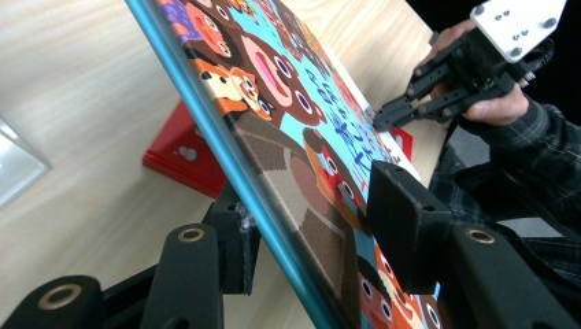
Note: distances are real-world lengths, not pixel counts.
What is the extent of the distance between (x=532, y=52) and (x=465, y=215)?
0.851 ft

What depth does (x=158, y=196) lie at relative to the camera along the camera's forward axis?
0.698ft

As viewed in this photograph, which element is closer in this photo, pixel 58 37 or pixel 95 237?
pixel 95 237

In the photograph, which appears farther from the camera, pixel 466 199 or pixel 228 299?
pixel 466 199

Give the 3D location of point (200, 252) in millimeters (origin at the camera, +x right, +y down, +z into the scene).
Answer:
(-19, 19, 62)

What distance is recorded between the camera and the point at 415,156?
1.216 ft

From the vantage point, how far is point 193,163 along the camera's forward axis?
0.732 ft

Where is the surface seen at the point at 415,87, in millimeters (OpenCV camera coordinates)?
(125, -78, 296)

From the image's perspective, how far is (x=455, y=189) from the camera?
448 mm

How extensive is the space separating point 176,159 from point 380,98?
0.265 metres

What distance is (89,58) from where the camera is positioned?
8.77 inches

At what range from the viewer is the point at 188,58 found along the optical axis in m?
0.071

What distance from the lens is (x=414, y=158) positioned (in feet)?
1.210

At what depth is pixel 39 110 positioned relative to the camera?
19.6 cm

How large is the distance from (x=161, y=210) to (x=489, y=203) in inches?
20.02

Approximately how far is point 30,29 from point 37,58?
0.024 meters

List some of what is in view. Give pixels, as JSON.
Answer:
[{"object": "cover", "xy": [287, 89]}]

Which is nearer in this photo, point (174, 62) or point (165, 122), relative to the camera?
point (174, 62)
